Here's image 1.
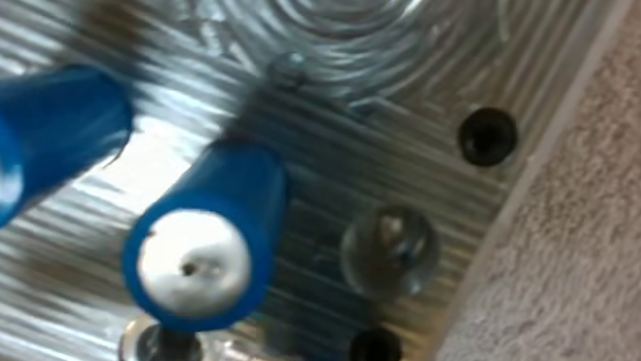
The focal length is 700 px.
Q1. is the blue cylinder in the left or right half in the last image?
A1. Left

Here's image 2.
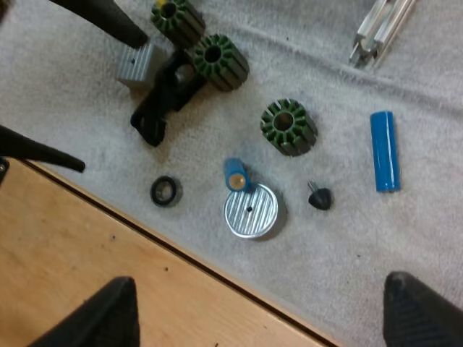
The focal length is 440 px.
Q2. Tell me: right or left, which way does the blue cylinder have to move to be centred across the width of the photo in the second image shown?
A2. Left

